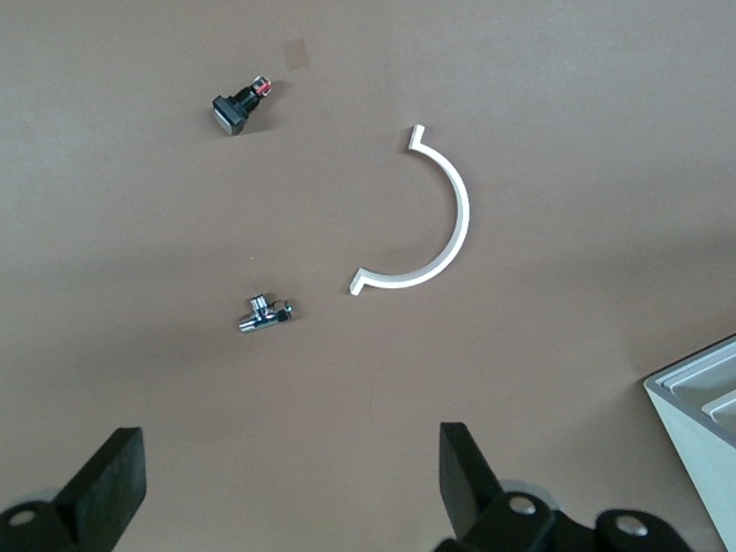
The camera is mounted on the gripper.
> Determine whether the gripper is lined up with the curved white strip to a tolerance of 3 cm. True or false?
false
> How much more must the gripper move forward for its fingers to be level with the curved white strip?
About 39.0 cm, forward only.
